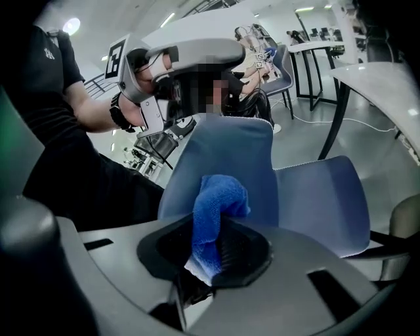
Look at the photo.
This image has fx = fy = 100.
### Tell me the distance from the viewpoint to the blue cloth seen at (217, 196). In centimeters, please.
around 9 centimeters

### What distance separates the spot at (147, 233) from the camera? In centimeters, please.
around 5 centimeters

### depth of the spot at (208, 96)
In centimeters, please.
around 12 centimeters

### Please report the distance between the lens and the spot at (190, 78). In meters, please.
around 0.10 meters

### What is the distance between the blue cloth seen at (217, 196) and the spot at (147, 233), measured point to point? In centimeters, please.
around 7 centimeters

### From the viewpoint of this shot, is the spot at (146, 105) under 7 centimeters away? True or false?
false

